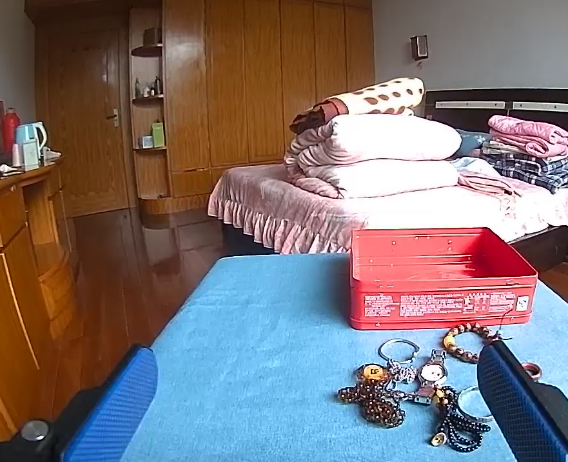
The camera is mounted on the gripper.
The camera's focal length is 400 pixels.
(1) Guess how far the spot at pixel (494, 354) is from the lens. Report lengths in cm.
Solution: 9.3 cm
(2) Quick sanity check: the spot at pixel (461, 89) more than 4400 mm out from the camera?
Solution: no
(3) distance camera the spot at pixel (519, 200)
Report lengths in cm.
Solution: 149.5 cm
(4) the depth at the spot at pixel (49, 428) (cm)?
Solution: 6.7 cm
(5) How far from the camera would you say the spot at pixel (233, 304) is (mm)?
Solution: 565 mm
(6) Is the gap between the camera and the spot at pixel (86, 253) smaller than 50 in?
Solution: no
